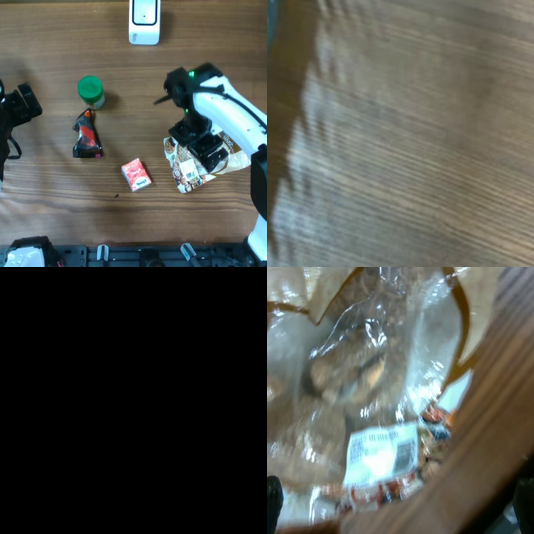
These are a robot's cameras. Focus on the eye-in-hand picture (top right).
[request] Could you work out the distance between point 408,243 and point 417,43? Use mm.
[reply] 127
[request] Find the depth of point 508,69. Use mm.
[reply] 358
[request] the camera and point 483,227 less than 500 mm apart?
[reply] Yep
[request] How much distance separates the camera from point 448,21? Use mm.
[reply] 372
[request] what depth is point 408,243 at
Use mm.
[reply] 327
